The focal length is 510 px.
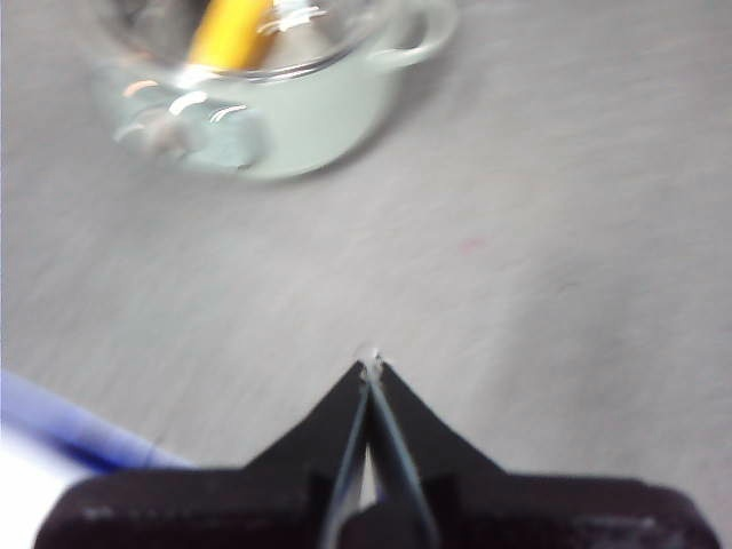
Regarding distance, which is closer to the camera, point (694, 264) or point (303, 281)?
point (303, 281)

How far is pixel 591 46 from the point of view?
1.777ft

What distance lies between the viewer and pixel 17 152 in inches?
17.46

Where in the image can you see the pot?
(286, 113)

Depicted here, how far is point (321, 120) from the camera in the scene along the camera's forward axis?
0.380 m

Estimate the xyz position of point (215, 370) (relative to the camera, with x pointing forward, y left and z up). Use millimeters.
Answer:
(394, 122, -74)

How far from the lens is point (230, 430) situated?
0.379 meters

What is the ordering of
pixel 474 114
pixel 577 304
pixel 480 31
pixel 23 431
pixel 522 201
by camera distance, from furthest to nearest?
pixel 480 31, pixel 474 114, pixel 522 201, pixel 577 304, pixel 23 431

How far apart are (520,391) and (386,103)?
0.264 m

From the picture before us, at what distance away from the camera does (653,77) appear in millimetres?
533

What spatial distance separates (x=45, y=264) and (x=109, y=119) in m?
0.142

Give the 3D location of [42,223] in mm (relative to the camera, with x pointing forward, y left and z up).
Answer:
(423, 271, 40)

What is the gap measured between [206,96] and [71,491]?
318 mm

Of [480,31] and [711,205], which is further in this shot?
[480,31]

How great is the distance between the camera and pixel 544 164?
485 mm

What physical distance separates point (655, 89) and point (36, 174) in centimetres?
58.9

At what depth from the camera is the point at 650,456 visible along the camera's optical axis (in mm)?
396

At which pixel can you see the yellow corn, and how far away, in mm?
(229, 30), 403 mm

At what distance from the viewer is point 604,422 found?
40.3 centimetres
